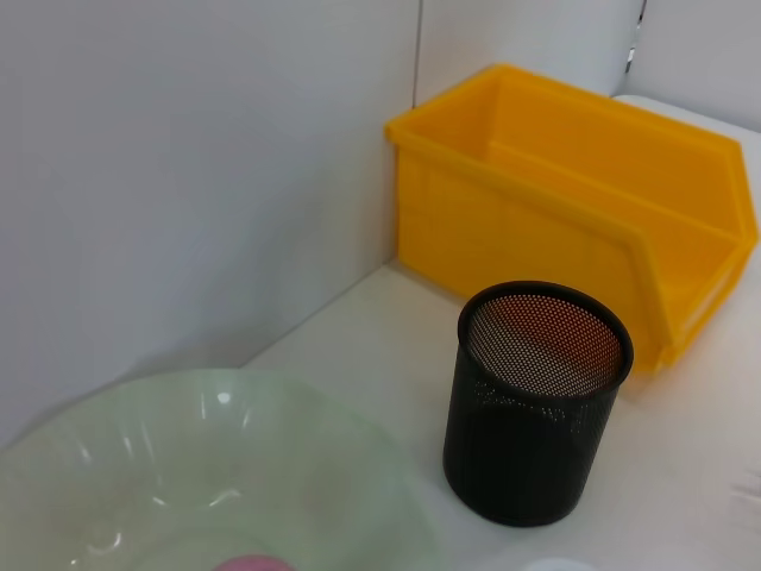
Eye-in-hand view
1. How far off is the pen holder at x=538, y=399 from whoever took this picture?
32.1 centimetres
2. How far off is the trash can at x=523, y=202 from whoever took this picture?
43.6 centimetres
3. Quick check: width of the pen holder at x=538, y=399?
7.6 centimetres
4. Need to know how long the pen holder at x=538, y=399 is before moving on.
12.8 centimetres
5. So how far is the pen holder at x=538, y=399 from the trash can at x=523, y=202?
15.4 centimetres
